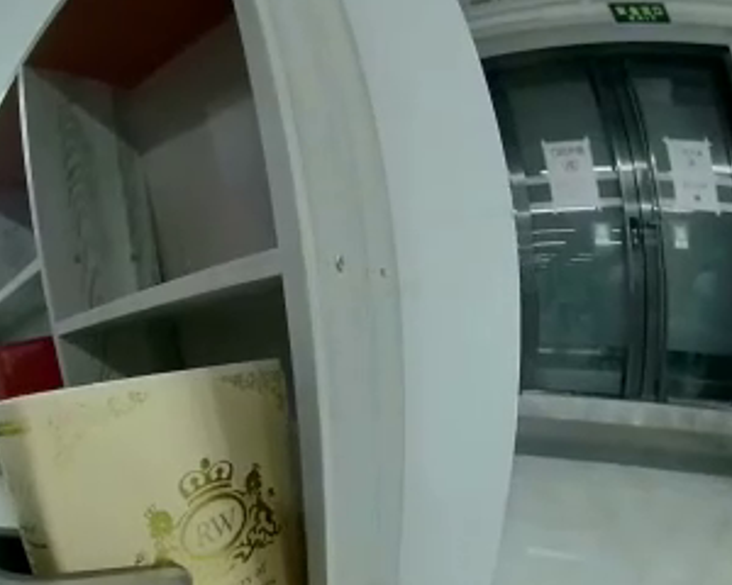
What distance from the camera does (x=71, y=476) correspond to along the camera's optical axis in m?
0.089

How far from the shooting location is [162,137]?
360 millimetres

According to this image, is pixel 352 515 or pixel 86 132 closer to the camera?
pixel 352 515

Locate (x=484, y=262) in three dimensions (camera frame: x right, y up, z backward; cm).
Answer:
(7.9, 2.2, -27.1)

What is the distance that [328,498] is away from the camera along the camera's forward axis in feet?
0.505

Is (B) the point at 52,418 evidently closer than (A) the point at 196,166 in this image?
Yes

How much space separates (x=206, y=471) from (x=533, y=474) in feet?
8.260

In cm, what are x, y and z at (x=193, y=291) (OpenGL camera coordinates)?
(-8.4, 0.4, -17.6)

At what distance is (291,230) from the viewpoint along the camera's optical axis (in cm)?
15.6

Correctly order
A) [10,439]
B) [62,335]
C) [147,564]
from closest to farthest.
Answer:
[10,439], [147,564], [62,335]

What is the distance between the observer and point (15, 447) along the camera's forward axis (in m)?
0.079

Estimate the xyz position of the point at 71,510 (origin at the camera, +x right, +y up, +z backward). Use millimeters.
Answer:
(-101, -72, -85)

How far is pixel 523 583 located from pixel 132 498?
169.0 centimetres

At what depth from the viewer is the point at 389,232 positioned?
0.896ft

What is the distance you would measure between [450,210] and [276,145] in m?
0.151

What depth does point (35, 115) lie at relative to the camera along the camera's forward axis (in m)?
0.261

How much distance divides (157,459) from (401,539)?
9.37 inches

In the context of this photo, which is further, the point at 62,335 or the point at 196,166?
the point at 196,166

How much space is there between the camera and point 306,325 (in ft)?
0.509

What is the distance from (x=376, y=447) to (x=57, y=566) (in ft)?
0.608

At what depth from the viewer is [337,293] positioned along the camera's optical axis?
18.1cm

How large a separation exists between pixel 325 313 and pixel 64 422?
11.7 cm

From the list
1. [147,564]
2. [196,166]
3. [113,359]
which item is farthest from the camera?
[196,166]
